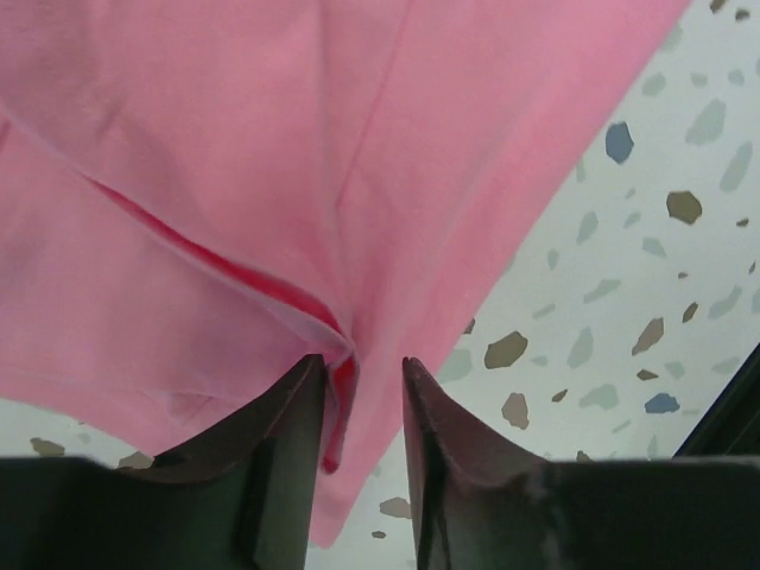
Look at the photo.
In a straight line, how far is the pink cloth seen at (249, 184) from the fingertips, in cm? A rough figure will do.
7
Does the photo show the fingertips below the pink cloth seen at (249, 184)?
yes
